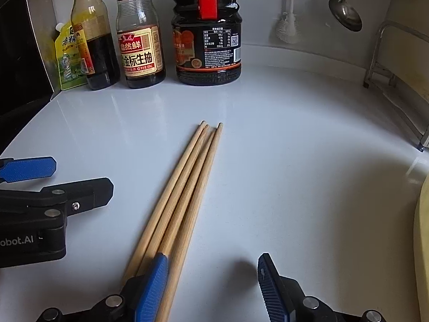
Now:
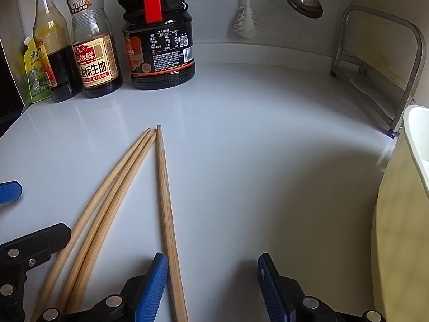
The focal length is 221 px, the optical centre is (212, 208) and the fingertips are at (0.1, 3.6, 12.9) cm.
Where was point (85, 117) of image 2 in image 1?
[123, 107]
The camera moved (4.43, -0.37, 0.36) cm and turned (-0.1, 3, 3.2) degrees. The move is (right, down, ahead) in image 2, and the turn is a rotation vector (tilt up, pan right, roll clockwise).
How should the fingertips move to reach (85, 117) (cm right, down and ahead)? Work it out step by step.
Same point in image 1: (123, 107)
Lens distortion: too large to triangulate
Depth ≈ 24.9 cm
Right of the camera ≈ -17.5 cm
Down from the camera ≈ -12.6 cm
From the fingertips = (right, down, depth) − fingertips = (-17.5, -12.6, 24.9) − (0.1, 3.6, 12.9) = (-17.6, -16.2, 12.0) cm
Between the fingers? no
